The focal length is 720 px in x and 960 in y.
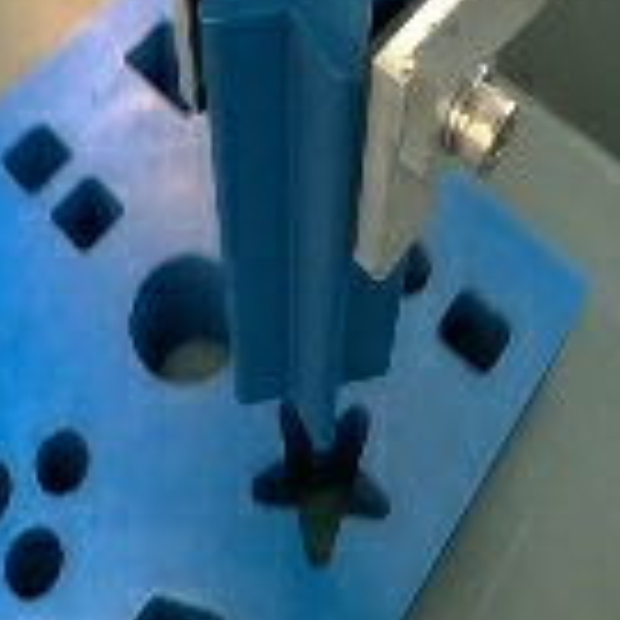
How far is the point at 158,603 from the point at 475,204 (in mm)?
168

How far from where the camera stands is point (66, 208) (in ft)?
0.946

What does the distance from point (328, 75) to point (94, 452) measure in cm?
16.6

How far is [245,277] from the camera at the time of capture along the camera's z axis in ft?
0.498

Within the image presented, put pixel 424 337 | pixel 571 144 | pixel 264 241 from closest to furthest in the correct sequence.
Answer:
pixel 264 241 < pixel 424 337 < pixel 571 144

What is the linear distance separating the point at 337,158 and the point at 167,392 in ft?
0.496

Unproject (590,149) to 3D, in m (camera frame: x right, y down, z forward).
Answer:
(0.143, -0.062, 0.376)

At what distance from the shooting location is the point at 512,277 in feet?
0.923

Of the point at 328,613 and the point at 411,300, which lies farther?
the point at 411,300

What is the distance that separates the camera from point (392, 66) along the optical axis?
103mm

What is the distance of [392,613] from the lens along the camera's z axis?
0.228m

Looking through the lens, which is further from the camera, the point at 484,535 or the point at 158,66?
the point at 158,66

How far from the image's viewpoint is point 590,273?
0.345 meters

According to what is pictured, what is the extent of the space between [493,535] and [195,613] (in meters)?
0.126

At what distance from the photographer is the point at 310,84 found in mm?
116

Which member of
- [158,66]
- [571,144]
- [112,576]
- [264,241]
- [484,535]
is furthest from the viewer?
[571,144]

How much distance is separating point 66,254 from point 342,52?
0.193 meters

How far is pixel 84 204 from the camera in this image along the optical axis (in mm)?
296

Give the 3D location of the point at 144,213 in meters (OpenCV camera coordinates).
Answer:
(-0.066, -0.029, 0.283)

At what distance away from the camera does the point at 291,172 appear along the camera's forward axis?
0.441 ft

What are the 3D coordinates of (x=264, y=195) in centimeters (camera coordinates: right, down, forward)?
(-0.9, -1.7, 13.7)

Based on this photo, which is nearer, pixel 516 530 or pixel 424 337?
pixel 424 337

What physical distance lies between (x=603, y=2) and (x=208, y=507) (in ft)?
0.815
